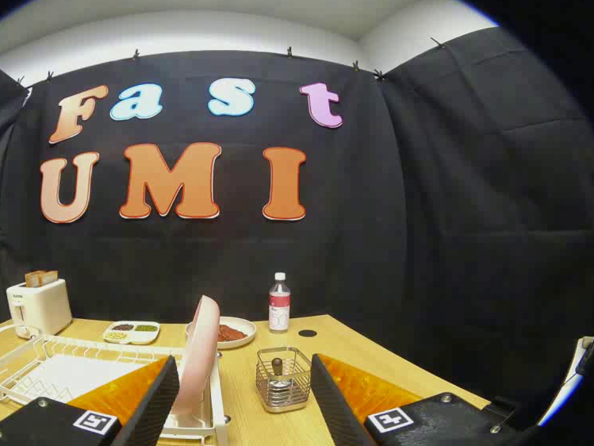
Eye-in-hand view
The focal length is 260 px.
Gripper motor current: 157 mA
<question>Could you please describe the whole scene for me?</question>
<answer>A light wooden table holds kitchen items in front of a black curtain decorated with large colorful letters. A pink plate stands upright in a white rack, with a wire basket, a bottle, and food dishes nearby. Two dark gripper fingers with orange parts reach in from the bottom of the view.</answer>
<question>What's the depth of the small black-and-white square marker near (x=94, y=422) in this frame?</question>
<answer>38 mm</answer>
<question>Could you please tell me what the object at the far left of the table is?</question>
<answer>A white toaster.</answer>
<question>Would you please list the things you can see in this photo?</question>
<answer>There is a toaster with bread, a dish rack, a pink plate, a divided tray, a dish of food, a bottle, a wire basket, gripper fingers, and large letters on a black curtain.</answer>
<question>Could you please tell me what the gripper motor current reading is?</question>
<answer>The gripper motor current is 157 mA.</answer>
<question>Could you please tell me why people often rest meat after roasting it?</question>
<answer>Resting helps the meat keep more of its juices when it is sliced.</answer>
<question>what depth is the bottle near (x=280, y=302) at</question>
<answer>670 mm</answer>
